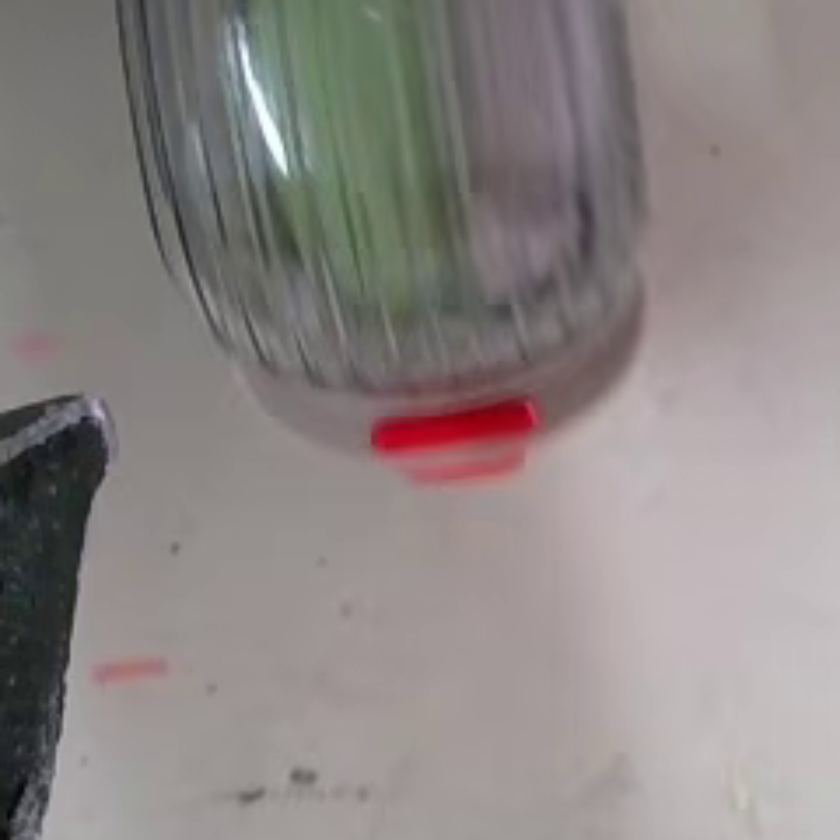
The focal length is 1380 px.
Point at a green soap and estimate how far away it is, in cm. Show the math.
Location: (351, 124)
Edges: (253, 102), (433, 76)
Size in the image = √((433 - 253)² + (102 - 76)²) = 182 px
Actual size ≈ 1.6 cm
Depth = focal length × actual size / size in the image = 1380 × 1.6 / 182 = 12.1 cm
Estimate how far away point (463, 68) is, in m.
0.118
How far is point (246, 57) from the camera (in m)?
0.120
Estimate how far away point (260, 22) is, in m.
0.119
